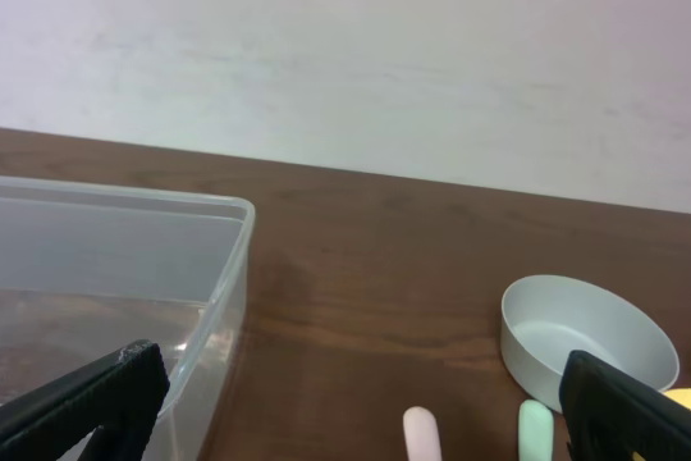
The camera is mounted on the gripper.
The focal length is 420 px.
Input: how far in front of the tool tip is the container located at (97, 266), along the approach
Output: The container located at (97, 266): 8.5in.
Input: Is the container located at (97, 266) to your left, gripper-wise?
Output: yes
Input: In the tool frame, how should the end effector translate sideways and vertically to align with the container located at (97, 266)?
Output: The gripper should go 8.3in left and 3.7in down.
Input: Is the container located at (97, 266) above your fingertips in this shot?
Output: Yes.
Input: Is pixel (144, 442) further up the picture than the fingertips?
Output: No.
